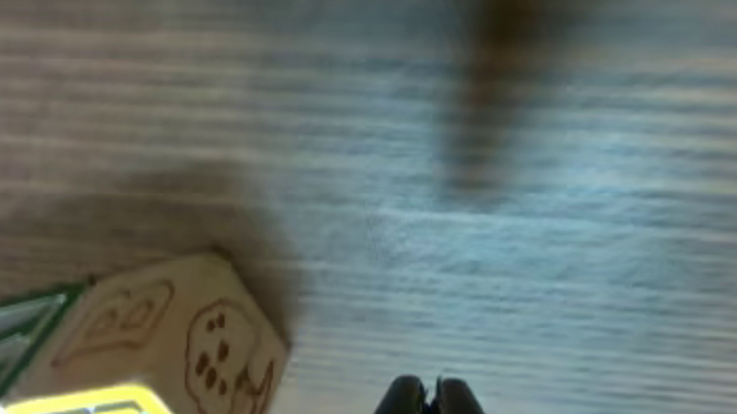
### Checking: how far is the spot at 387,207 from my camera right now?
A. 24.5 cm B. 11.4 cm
B

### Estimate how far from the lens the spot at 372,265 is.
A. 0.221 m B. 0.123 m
B

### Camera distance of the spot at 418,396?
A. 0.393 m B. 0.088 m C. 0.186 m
B

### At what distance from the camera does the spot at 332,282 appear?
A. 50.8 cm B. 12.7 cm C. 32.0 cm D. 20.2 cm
B

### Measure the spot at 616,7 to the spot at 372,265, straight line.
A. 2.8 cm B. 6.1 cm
B

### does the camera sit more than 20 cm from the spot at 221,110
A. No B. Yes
A

